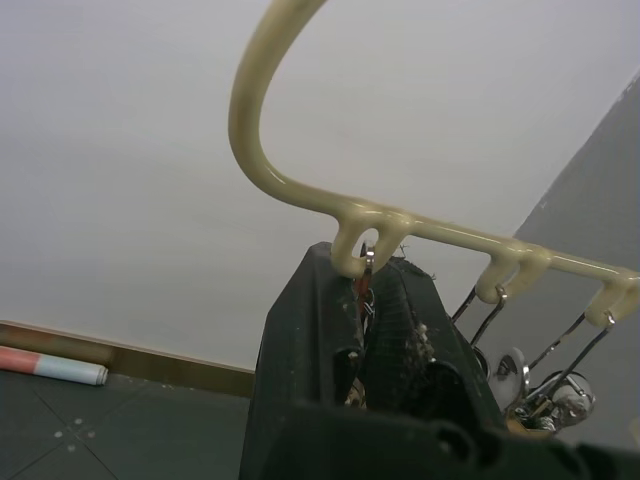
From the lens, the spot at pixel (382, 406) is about 68 millimetres away.
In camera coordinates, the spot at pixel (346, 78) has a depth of 540 millimetres.
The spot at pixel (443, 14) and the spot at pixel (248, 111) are 557 millimetres apart.
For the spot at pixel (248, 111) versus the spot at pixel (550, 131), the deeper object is the spot at pixel (550, 131).
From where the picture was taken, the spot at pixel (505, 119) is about 589 millimetres away.
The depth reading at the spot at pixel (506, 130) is 599 millimetres.
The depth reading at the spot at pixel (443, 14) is 512 millimetres.
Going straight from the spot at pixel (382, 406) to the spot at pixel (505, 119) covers 624 millimetres.
